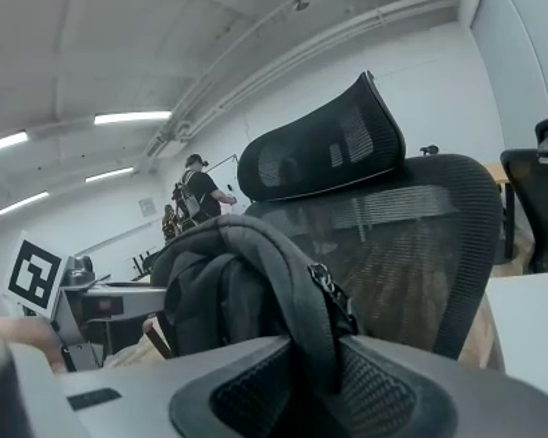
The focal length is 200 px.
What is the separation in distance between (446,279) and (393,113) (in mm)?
2865

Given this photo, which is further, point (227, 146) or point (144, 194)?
point (144, 194)

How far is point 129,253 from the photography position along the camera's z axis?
534.7cm

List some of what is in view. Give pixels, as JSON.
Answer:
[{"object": "zip", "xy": [330, 291]}]

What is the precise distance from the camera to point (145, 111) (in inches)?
118.26

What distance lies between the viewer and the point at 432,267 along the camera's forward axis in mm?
204

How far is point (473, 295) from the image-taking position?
0.152m

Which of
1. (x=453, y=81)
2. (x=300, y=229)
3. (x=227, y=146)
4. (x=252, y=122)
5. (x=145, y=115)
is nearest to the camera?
(x=300, y=229)

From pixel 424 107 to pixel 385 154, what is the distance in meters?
2.793

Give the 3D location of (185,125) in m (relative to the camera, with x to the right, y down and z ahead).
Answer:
(-1.995, -2.072, 4.285)

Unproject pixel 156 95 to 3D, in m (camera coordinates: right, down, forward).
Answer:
(-2.412, -2.449, 3.596)

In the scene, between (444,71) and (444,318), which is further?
(444,71)

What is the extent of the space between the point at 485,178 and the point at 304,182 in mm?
286

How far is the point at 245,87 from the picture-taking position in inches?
119.13

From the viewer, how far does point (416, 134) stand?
212.9 cm

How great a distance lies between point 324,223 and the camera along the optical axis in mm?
352

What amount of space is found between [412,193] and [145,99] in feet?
16.215

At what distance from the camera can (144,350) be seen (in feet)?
5.919
